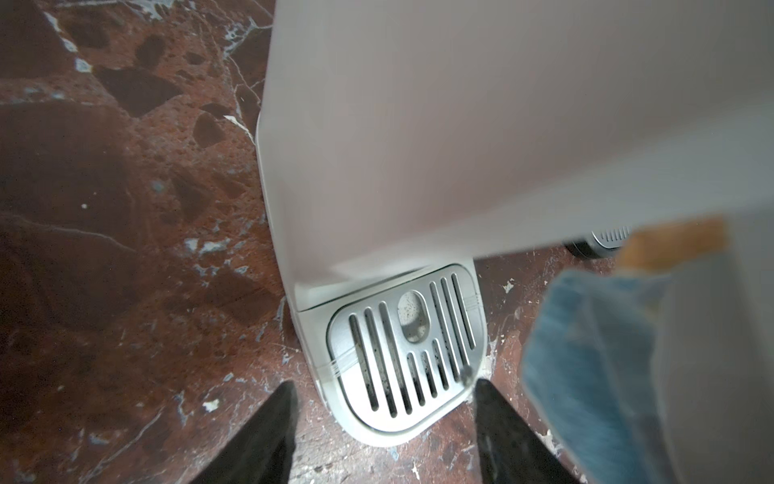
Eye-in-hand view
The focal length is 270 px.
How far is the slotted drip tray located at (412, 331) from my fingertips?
7.3 cm
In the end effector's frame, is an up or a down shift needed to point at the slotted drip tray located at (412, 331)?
down
